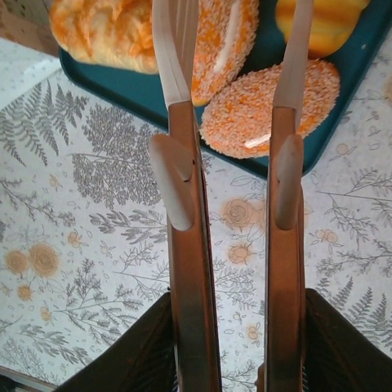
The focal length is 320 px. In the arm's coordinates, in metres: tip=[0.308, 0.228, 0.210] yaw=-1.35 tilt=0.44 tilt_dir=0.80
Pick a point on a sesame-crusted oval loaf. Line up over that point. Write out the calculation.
Sesame-crusted oval loaf: at (236, 123)
Going straight down, the gripper lands at: (239, 305)
Offset right in the image ~ -0.036 m
Offset up in the image ~ 0.074 m
Image right, in the arm's axes = (cos(yaw), sin(yaw)) = (cos(-1.35), sin(-1.35)) = (0.219, -0.976)
Image up, in the arm's axes = (-sin(yaw), cos(yaw)) = (0.976, 0.219)
Move = offset right * image right + offset up * image up = -0.036 * (0.219, -0.976) + 0.074 * (0.976, 0.219) = (0.064, 0.051) m
Goal = tip + move = (0.308, 0.228) + (0.064, 0.051) = (0.372, 0.279) m
Length of the move = sqrt(0.064**2 + 0.051**2) = 0.082 m
Lined up before the move (within 0.02 m)? 0.082 >= 0.02, so no
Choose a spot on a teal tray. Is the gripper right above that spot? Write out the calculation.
Teal tray: at (117, 82)
Going straight down, the gripper lands at: (239, 305)
Offset right in the image ~ -0.165 m
Offset up in the image ~ 0.125 m
Image right, in the arm's axes = (cos(yaw), sin(yaw)) = (cos(-1.35), sin(-1.35)) = (0.219, -0.976)
Image up, in the arm's axes = (-sin(yaw), cos(yaw)) = (0.976, 0.219)
Move = offset right * image right + offset up * image up = -0.165 * (0.219, -0.976) + 0.125 * (0.976, 0.219) = (0.086, 0.188) m
Goal = tip + move = (0.308, 0.228) + (0.086, 0.188) = (0.394, 0.416) m
Length of the move = sqrt(0.086**2 + 0.188**2) = 0.207 m
Lined up (within 0.02 m)? 0.207 >= 0.02, so no
